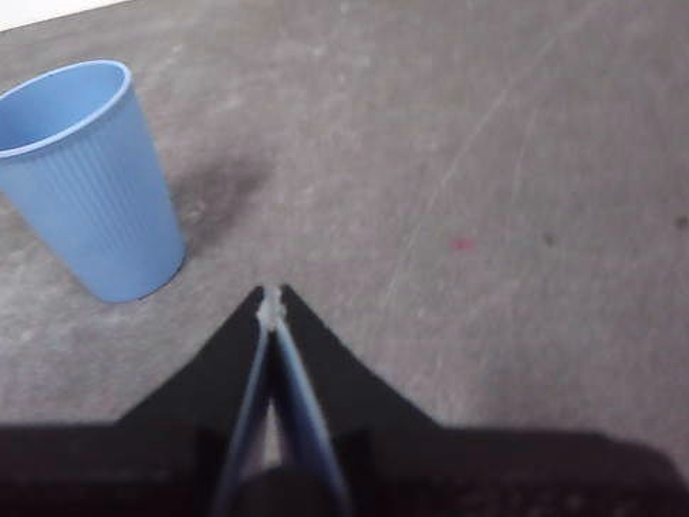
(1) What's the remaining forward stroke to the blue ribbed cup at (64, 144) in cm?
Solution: 14.0
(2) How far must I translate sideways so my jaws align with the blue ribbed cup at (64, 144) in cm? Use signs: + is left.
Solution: +8.7
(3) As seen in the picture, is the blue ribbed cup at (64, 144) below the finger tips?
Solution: no
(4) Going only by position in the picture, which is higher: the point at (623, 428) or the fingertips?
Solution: the fingertips
